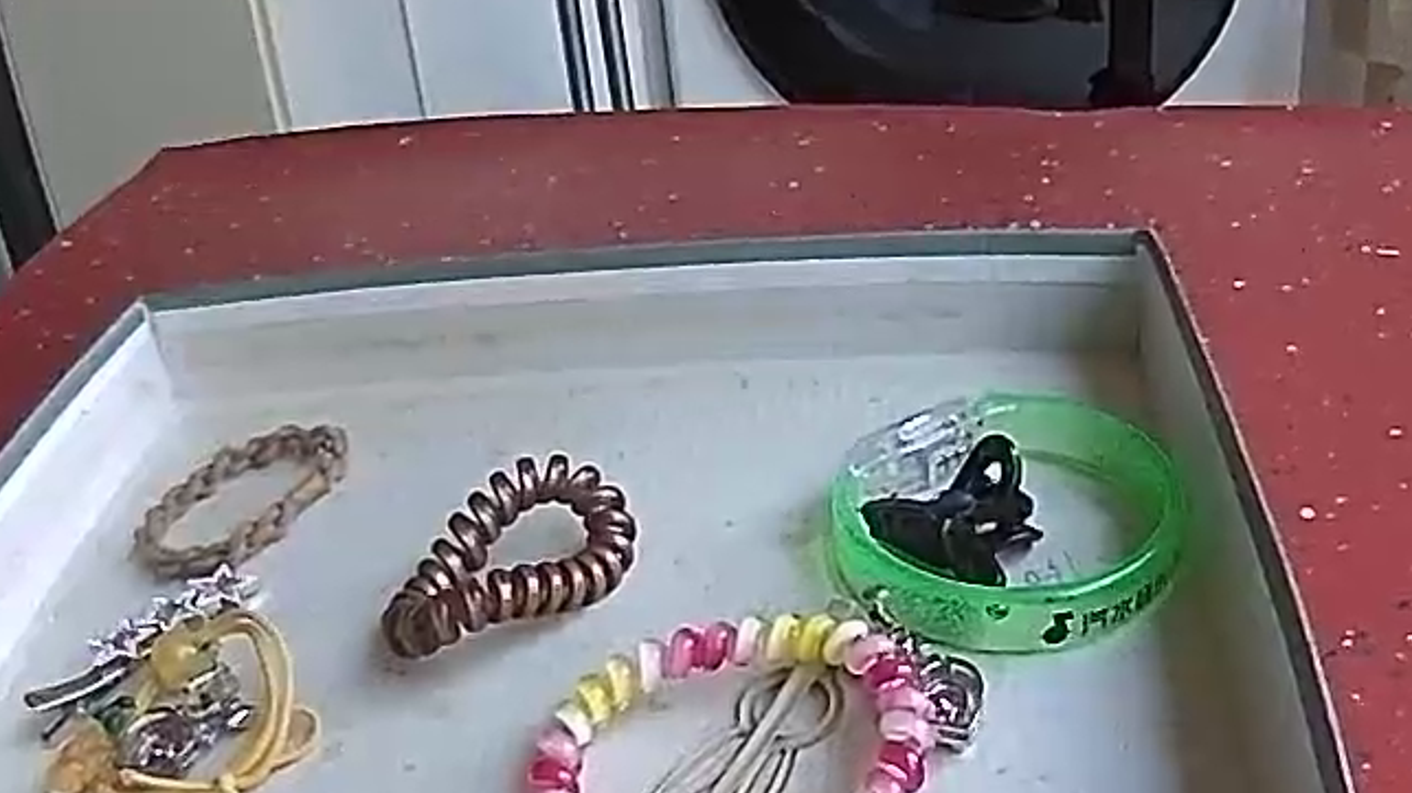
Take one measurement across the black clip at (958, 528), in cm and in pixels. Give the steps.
Real size ≈ 2.8 cm
Edge pixels: (906, 559), (1027, 488)
Size in the image = √((1027 - 906)² + (559 - 488)²) = 140 px
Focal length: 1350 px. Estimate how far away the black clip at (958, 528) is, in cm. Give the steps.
Distance = focal length · real size / size in the image = 1350 · 2.8 / 140 = 27.0 cm
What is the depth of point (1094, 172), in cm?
45.9
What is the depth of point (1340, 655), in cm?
26.3
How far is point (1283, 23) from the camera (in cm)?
117.4
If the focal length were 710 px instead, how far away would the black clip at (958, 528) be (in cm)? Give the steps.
Distance = focal length · real size / size in the image = 710 · 2.8 / 140 = 14.2 cm
